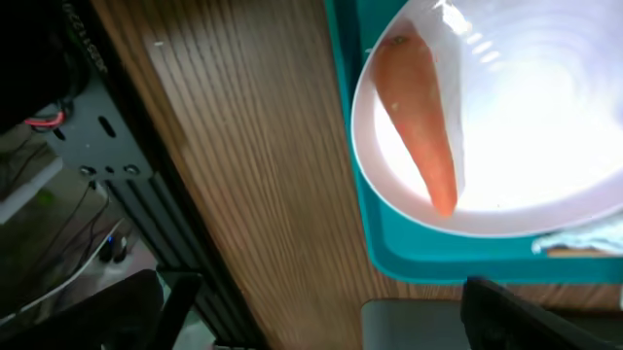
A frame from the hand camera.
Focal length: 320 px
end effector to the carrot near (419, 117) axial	0.087 m
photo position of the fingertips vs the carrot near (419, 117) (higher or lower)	lower
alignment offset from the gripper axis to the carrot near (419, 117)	0.055 m right and 0.028 m up
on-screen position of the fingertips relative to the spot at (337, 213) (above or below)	below
